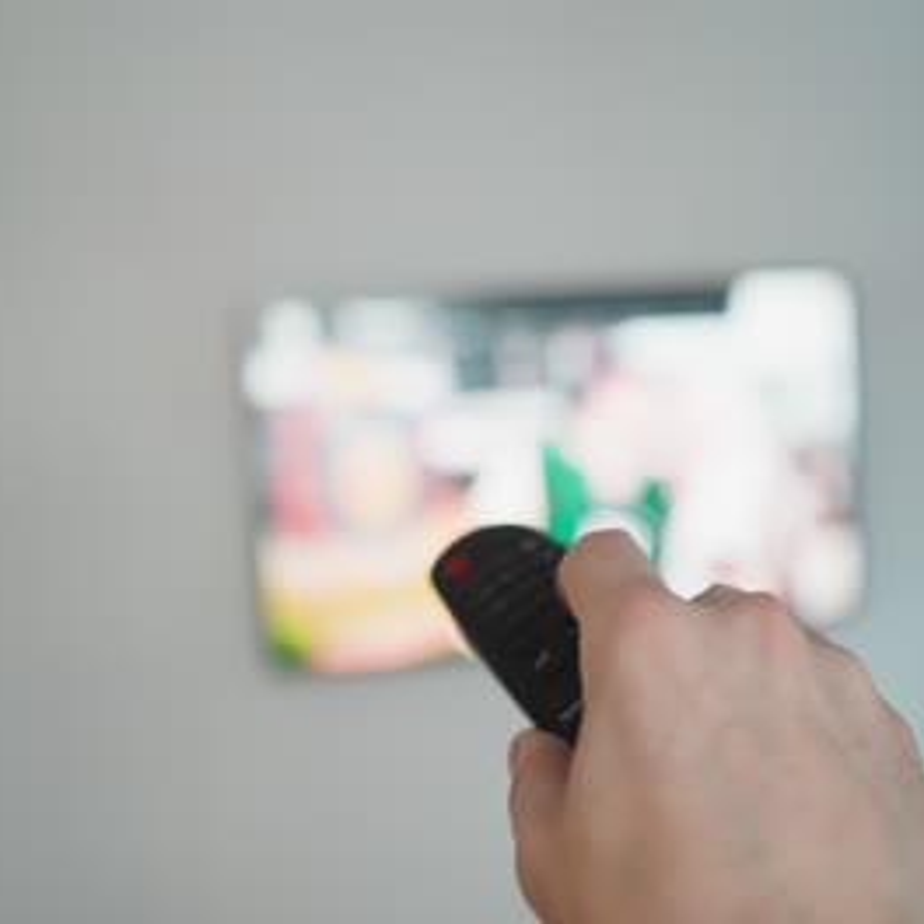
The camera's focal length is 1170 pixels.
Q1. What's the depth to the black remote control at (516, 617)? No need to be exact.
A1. 16 inches.

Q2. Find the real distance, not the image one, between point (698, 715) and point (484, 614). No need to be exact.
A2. 6 inches.

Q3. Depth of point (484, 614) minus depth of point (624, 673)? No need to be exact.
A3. 5 inches.

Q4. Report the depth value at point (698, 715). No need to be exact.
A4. 11 inches.

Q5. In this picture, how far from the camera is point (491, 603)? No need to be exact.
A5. 16 inches.

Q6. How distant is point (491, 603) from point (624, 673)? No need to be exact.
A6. 5 inches.

